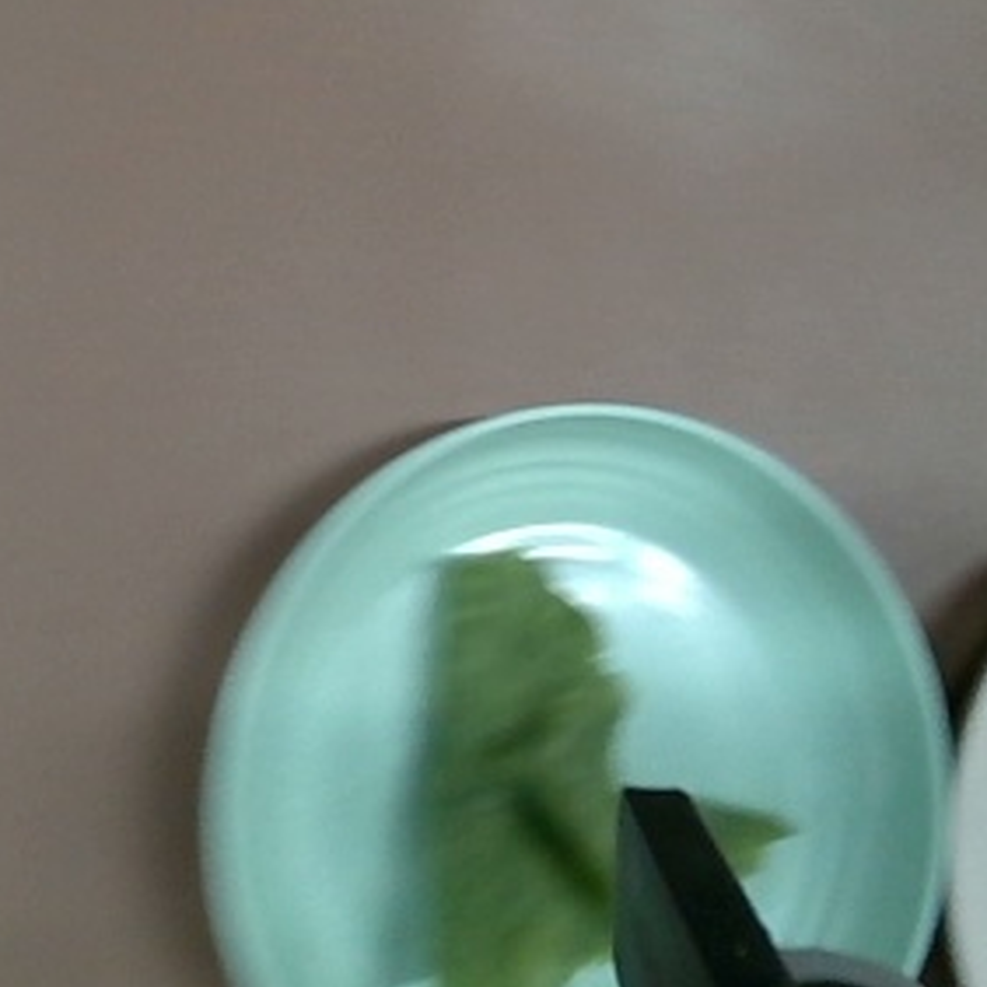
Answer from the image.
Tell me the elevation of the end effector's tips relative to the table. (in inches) 7.3 inches
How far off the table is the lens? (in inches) 13.9 inches
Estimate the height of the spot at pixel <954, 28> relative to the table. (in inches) 0.0 inches
